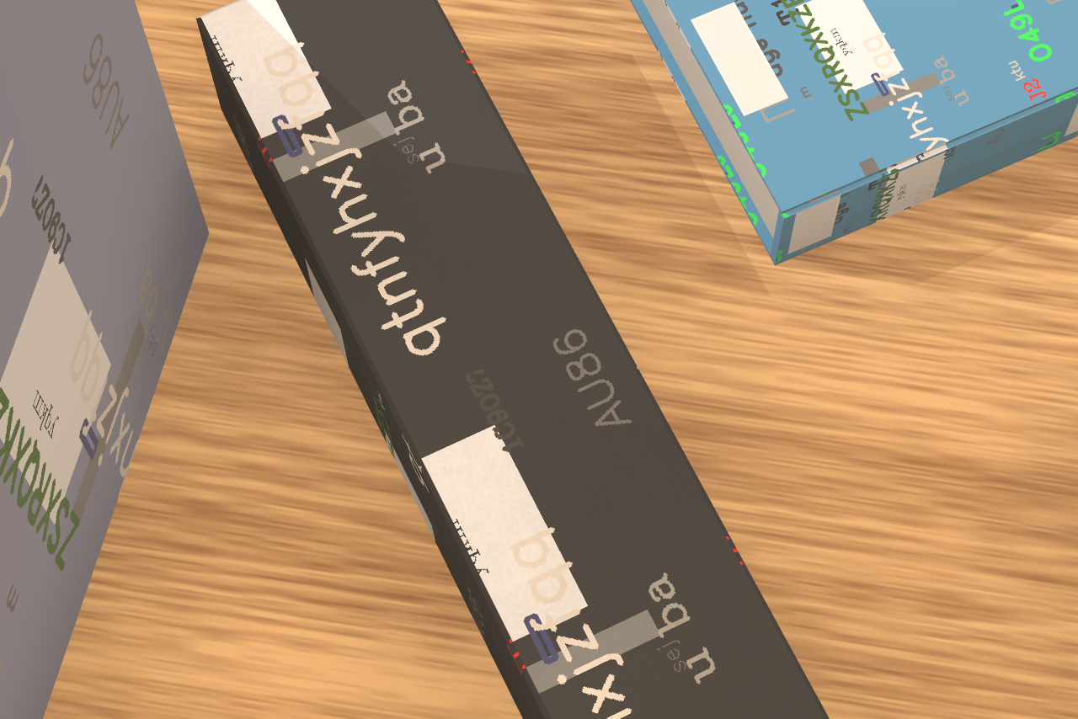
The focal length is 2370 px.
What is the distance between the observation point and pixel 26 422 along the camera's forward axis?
1.208 ft

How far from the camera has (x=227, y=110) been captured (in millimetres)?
449

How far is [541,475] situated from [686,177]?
0.09 meters

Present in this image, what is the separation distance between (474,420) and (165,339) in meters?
0.07

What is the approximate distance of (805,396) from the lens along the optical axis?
1.438 ft

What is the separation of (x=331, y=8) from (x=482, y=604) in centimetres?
11.3

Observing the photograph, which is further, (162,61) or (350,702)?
(162,61)

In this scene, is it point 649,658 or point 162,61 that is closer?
point 649,658

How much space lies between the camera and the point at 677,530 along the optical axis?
1.281ft

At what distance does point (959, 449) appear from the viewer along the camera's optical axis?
43.4cm

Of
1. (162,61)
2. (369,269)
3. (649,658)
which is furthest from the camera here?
(162,61)

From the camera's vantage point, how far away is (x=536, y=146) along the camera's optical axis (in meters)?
0.46

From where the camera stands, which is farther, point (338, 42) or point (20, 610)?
point (338, 42)

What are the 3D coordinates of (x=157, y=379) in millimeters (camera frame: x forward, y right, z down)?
(439, -71, 4)

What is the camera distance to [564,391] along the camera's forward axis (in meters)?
0.40

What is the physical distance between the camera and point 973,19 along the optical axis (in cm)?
44.4

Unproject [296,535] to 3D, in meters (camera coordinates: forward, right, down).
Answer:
(0.429, -0.044, 0.032)

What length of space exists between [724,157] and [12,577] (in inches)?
6.32

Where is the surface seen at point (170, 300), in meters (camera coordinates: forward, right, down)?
(0.435, -0.068, -0.011)

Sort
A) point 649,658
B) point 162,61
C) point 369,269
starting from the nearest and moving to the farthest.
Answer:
point 649,658, point 369,269, point 162,61

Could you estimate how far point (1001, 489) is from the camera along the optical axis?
16.97 inches

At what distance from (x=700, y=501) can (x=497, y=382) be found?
4.0cm

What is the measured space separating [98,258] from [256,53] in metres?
0.06
